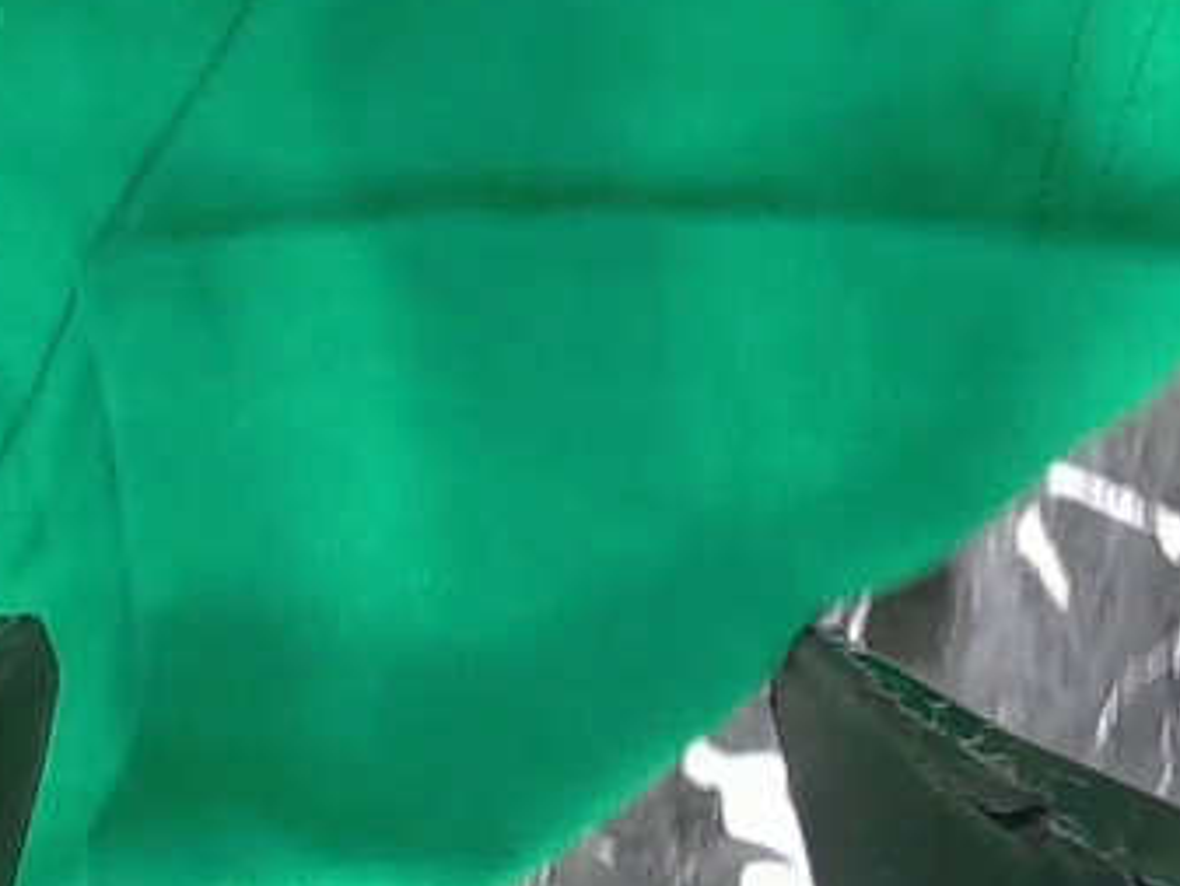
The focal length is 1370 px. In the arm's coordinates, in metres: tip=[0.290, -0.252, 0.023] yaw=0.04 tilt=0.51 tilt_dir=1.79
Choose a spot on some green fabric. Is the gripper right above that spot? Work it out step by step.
Green fabric: at (404, 187)
Spot straight below the gripper: (417, 646)
Offset right in the image ≈ -0.002 m
Offset up in the image ≈ 0.051 m
Image right, in the arm's axes = (cos(yaw), sin(yaw)) = (cos(0.04), sin(0.04)) = (0.999, 0.040)
Image up, in the arm's axes = (-sin(yaw), cos(yaw)) = (-0.040, 0.999)
Move = offset right × image right + offset up × image up = -0.002 × (0.999, 0.040) + 0.051 × (-0.040, 0.999) = (-0.004, 0.051) m
Goal = tip + move = (0.290, -0.252) + (-0.004, 0.051) = (0.286, -0.201) m
Length of the move = √((-0.004)² + 0.051²) = 0.051 m
Lined up (within 0.02 m)? 0.051 ≥ 0.02, so no
